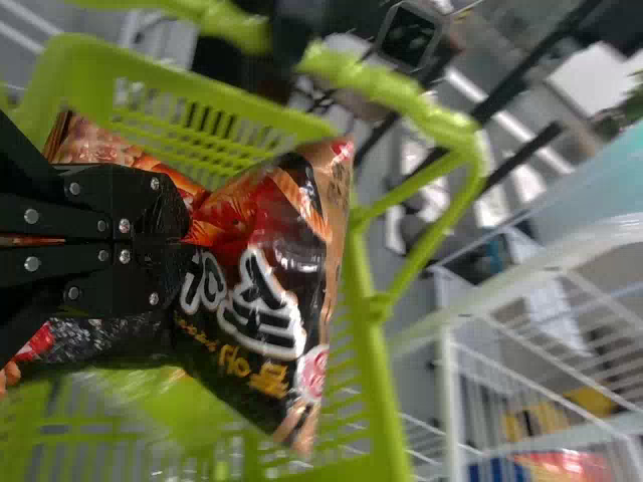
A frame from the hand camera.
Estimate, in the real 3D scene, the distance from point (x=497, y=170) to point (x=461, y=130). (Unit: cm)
183.6 cm

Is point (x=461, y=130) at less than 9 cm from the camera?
no

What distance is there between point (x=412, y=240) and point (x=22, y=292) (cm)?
209.1 cm

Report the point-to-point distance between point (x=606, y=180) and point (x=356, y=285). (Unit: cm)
192.4 cm

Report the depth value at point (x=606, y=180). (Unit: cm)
172.3 cm

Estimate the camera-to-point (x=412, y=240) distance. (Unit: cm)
212.3 cm

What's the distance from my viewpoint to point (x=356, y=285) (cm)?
25.8 cm

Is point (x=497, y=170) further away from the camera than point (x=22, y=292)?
yes

